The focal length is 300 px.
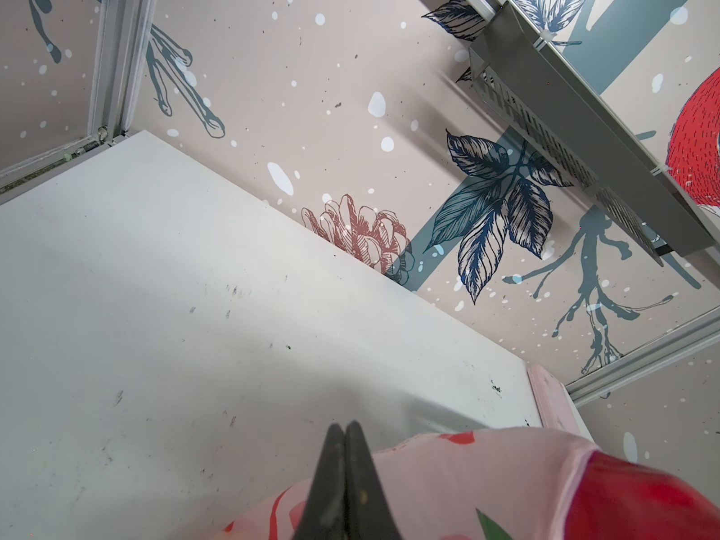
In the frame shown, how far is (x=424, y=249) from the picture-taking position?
0.644 m

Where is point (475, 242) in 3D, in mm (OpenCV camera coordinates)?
(234, -54, 636)

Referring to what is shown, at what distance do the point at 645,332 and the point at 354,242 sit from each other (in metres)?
0.732

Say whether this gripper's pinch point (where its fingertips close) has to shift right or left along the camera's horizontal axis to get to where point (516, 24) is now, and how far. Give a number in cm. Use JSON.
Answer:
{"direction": "right", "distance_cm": 16.8}

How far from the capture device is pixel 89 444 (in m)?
0.220

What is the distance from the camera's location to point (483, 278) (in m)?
0.688

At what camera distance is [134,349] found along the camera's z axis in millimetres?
277

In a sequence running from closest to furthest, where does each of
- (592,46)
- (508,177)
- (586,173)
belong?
1. (586,173)
2. (592,46)
3. (508,177)

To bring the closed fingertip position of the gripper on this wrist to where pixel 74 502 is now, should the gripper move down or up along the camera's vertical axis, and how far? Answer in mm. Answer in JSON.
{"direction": "down", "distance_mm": 100}

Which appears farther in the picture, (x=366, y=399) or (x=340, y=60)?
(x=340, y=60)

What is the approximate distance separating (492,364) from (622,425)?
38.7 centimetres

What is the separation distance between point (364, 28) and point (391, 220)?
29.4cm

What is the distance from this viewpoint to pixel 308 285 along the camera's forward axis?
19.06 inches

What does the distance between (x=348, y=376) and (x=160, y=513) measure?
240 mm

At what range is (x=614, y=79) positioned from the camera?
473 millimetres

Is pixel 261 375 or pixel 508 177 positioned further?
pixel 508 177

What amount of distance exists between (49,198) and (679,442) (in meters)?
1.159

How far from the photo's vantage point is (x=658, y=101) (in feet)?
1.607

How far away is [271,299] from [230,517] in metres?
0.229

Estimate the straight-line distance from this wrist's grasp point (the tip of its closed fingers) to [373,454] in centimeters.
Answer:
7.6

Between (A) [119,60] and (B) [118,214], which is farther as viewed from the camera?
(A) [119,60]

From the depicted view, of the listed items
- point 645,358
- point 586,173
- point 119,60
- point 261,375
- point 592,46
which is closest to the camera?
point 261,375

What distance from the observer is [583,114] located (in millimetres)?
336

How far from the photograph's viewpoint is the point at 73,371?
0.784 ft

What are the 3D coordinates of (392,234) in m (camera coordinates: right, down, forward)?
(0.064, -0.068, 0.621)

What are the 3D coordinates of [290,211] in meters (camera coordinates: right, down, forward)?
(-0.137, -0.106, 0.583)

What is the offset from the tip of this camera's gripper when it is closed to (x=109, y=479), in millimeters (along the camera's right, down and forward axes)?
(-179, 96, 121)
